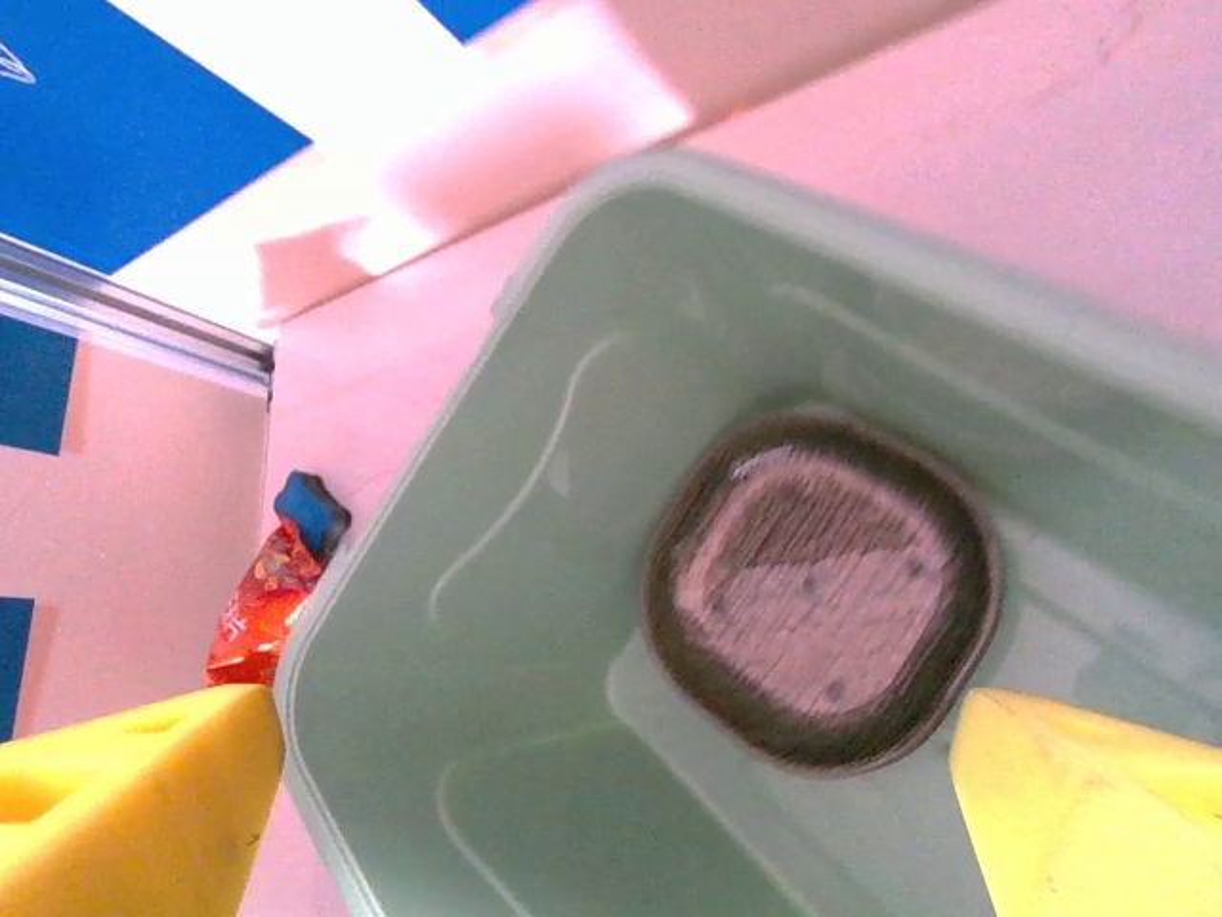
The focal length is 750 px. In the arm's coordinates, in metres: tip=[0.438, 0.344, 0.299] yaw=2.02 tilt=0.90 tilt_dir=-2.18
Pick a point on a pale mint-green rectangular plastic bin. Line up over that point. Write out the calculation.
Pale mint-green rectangular plastic bin: pixel (411, 545)
Spot straight below the gripper: (944, 697)
Offset right in the image ≈ -0.160 m
Offset up in the image ≈ 0.054 m
Image right, in the arm's axes = (cos(yaw), sin(yaw)) = (cos(2.02), sin(2.02)) = (-0.434, 0.901)
Image up, in the arm's axes = (-sin(yaw), cos(yaw)) = (-0.901, -0.434)
Move = offset right · image right + offset up · image up = -0.160 · (-0.434, 0.901) + 0.054 · (-0.901, -0.434) = (0.021, -0.168) m
Goal = tip + move = (0.438, 0.344) + (0.021, -0.168) = (0.459, 0.176) m
Distance to move = √(0.021² + (-0.168)²) = 0.169 m
Already lined up (within 0.02 m)? 0.169 ≥ 0.02, so no
